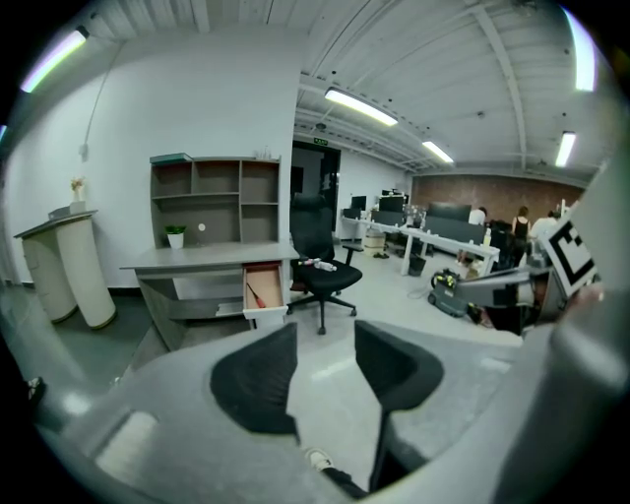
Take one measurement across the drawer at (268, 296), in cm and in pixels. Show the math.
True size ≈ 19.8 cm
Edges: (243, 296), (282, 296)
Apparent size = 282 - 243 = 39 px
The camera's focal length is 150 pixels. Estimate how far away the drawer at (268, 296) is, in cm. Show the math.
Distance = focal length × true size / apparent size = 150 × 19.8 / 39 = 76.2 cm
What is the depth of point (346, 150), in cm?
358.1
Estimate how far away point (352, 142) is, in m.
3.363
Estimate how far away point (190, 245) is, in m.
0.845
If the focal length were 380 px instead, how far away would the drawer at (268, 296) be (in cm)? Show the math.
Distance = focal length × true size / apparent size = 380 × 19.8 / 39 = 192.9 cm
